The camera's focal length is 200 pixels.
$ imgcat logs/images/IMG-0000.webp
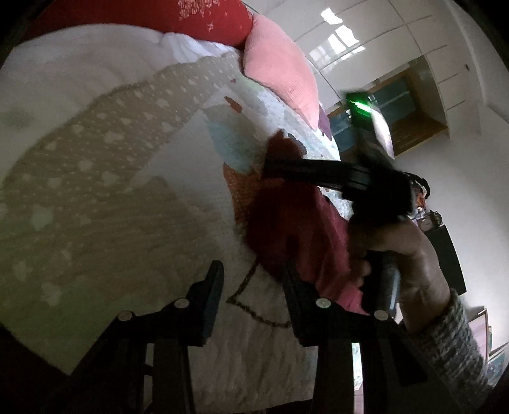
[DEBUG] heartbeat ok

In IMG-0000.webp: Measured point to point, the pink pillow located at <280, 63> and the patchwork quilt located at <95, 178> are 587 mm apart.
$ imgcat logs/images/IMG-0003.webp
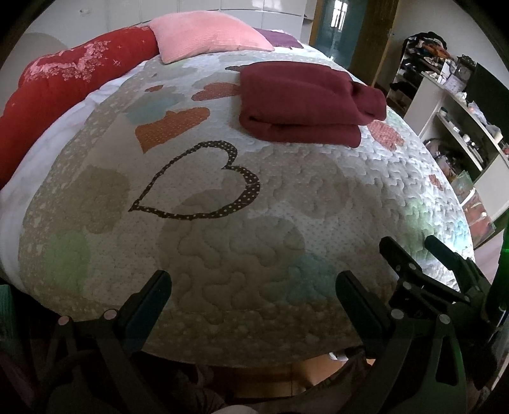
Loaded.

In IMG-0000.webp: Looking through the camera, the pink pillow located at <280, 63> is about 459 mm away.
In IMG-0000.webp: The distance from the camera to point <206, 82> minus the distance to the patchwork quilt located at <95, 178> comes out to 176 mm.
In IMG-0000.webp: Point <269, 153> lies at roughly 334 mm from the camera.
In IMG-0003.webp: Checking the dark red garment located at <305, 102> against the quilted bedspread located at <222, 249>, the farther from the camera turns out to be the dark red garment.
